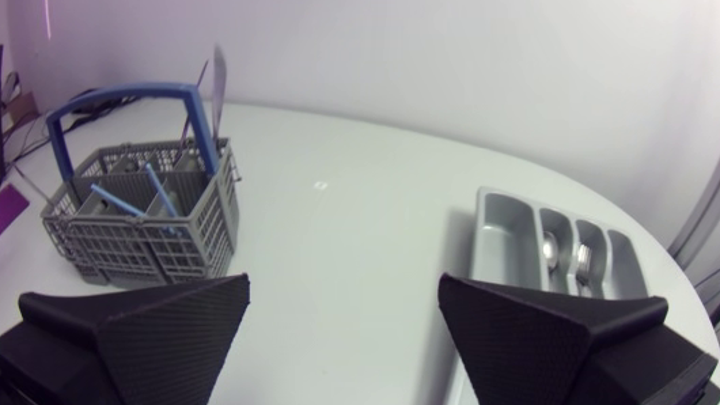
Find the distance between point (199, 50) and the camera. [inches] A rough figure will do. Return JSON. Answer: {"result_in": 27}
Find the distance between point (424, 239) and the camera. [inches] A rough figure will do. Return JSON. Answer: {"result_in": 16}
Find the distance between point (328, 330) and the camera. [inches] A rough figure will do. Return JSON. Answer: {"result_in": 11}
Find the distance between point (559, 82) and the camera. [inches] A rough figure will do. Return JSON. Answer: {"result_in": 20}
